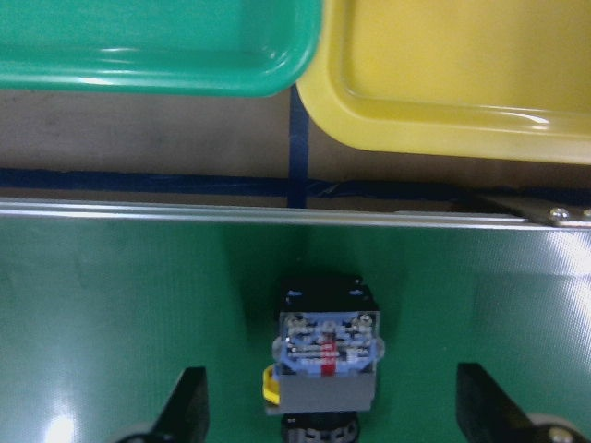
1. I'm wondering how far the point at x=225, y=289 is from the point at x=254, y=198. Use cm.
7.4cm
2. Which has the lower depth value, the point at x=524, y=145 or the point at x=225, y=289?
the point at x=225, y=289
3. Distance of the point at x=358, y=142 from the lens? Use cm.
19.2cm
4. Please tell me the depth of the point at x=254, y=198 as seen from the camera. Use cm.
22.5cm
